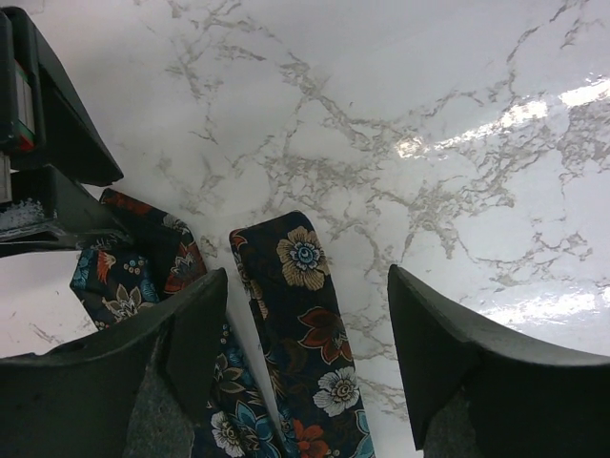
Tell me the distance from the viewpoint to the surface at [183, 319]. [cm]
9.8 cm
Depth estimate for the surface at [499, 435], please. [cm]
6.5 cm
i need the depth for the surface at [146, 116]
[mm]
198 mm
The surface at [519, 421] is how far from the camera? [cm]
5.8 cm
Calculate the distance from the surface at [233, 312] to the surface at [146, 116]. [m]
0.114 m
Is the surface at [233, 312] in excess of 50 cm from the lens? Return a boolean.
False
